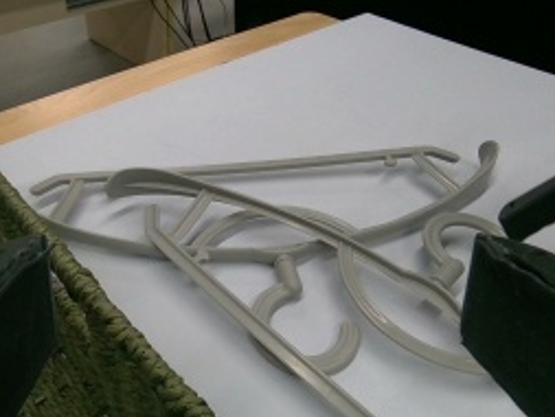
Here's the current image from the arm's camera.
**Question:** How much depth separates the point at (538, 363) from the point at (457, 415) (m)?
**Answer:** 0.176 metres

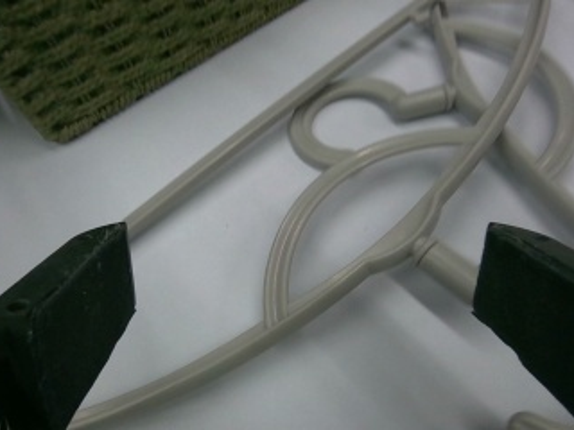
**Question:** How much depth separates the point at (558, 377) from the point at (255, 158) (m)?
**Answer:** 0.130 metres

